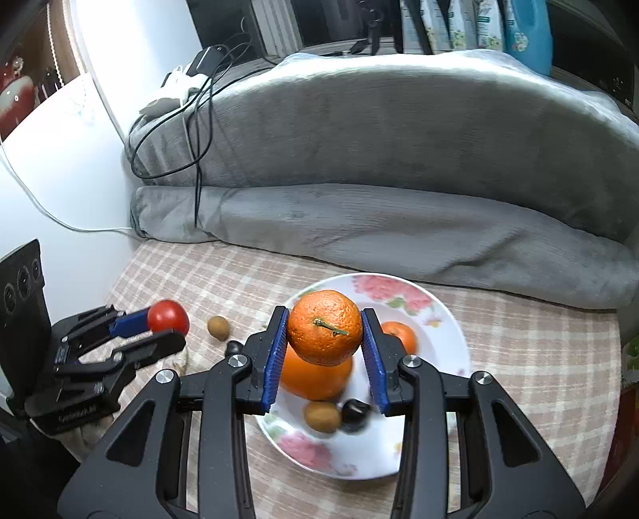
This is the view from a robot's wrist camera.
Query: Depth to the brown kiwi near (323, 416), please. (in cm) Round it. Spell it out.
Result: Fifteen centimetres.
Query: How far is pixel (201, 123) from me, looking through this camera (cm)? Round it. Spell it out.
Result: Twenty-six centimetres.
Query: At what distance from the camera does the dark round fruit near (355, 409) appear (cm)? Round it. Spell it out.
Result: Sixteen centimetres.
Query: Which has the larger depth value, pixel (222, 193) or the tomato near (168, 316)?
Result: Pixel (222, 193).
Query: What's the distance to pixel (372, 286) from the camera position (cm)? Round it. Spell it out.
Result: Twenty-two centimetres.
Query: In terms of distance to the camera, which is greater: pixel (487, 315) or pixel (322, 347)?
Result: Pixel (487, 315).
Query: Who's closer to the camera, pixel (332, 206) or pixel (473, 185)?
Result: Pixel (473, 185).
